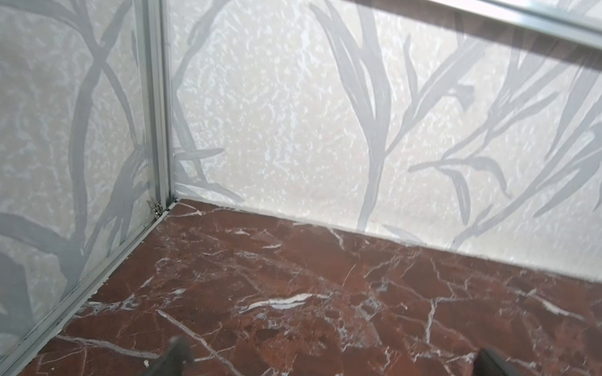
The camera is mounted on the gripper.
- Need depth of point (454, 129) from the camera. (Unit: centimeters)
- 50.0 cm
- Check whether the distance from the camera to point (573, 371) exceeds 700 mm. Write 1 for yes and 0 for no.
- 0
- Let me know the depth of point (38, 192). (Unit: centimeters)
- 35.3 cm
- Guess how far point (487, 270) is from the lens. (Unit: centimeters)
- 51.5 cm
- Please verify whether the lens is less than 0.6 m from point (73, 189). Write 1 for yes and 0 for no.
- 1
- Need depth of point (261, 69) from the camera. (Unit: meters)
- 0.494 m
